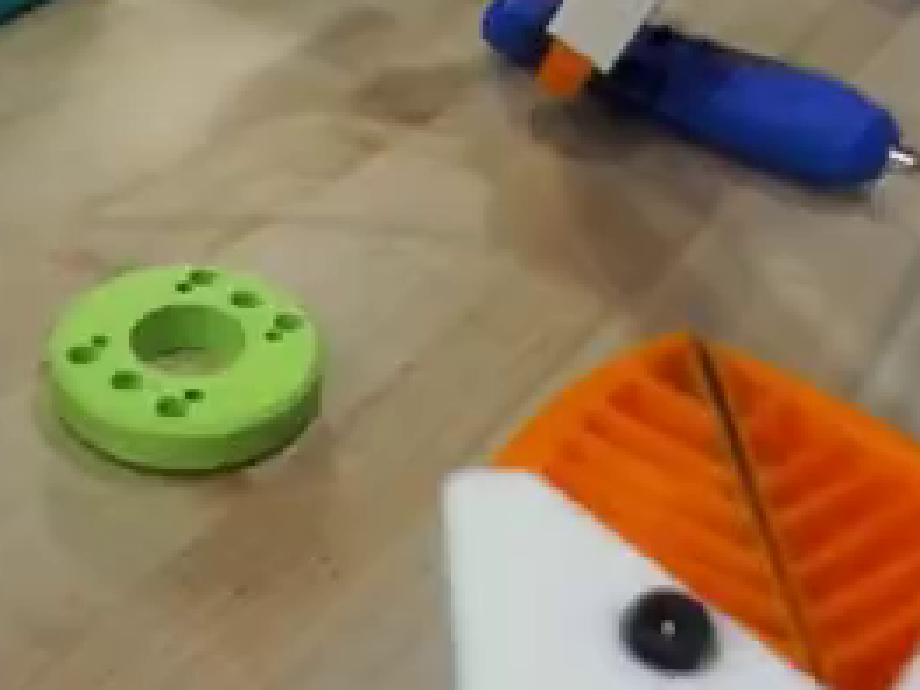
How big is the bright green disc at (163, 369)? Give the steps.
Actual span ~ 8.5 cm
Endpoints: (50, 369), (320, 369)
Span in pixels = 320 - 50 = 270 px
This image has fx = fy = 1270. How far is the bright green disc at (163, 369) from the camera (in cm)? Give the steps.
Depth = focal length * actual span / span in pixels = 1270 * 8.5 / 270 = 40.0 cm
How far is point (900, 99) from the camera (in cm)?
66.3
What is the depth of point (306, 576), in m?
0.370
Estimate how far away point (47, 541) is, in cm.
37.1
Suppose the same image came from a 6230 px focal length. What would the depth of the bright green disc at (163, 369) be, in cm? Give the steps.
Depth = focal length * actual span / span in pixels = 6230 * 8.5 / 270 = 196.1 cm
